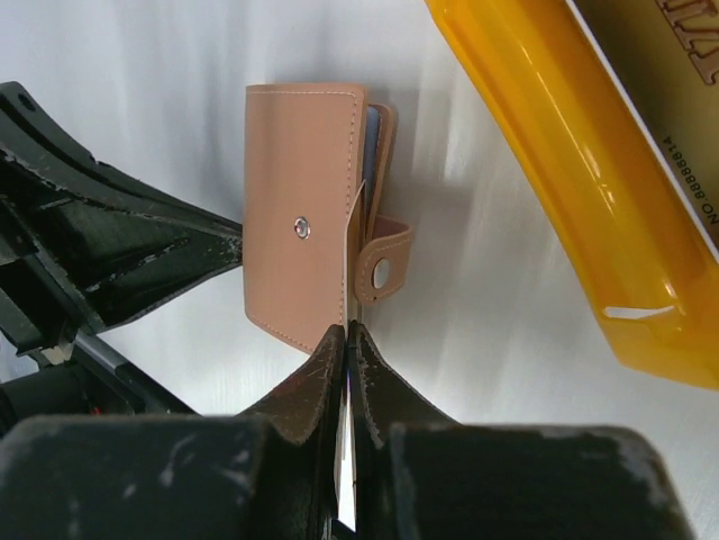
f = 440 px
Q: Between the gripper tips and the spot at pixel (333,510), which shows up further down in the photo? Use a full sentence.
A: In the photo, the spot at pixel (333,510) appears further down.
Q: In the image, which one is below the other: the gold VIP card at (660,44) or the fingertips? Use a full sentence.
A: The fingertips appear below the gold VIP card at (660,44) in the image.
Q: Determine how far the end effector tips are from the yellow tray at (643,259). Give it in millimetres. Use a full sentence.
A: The gap between the jaw tips and the yellow tray at (643,259) is about 88 millimetres.
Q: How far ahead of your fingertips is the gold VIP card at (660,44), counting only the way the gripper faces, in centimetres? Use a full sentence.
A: Along where the gripper points, the separation between its tips and the gold VIP card at (660,44) is 2.4 centimetres.
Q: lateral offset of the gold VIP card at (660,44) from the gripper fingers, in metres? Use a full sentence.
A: The horizontal offset in the image from the tool tip to the gold VIP card at (660,44) is 0.073 metres right.
